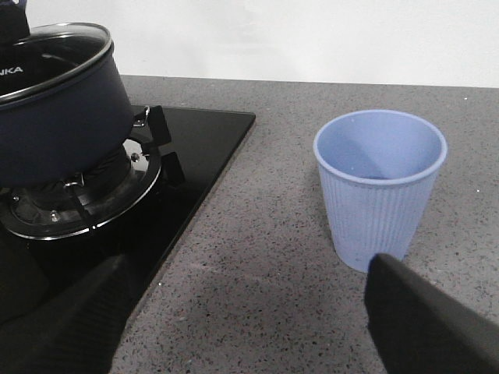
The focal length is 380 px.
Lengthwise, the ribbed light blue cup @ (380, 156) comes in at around 113 mm.
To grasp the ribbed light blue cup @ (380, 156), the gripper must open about 72 mm.
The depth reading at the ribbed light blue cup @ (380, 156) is 296 mm.
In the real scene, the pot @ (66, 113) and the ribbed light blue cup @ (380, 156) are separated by 255 mm, point to point.
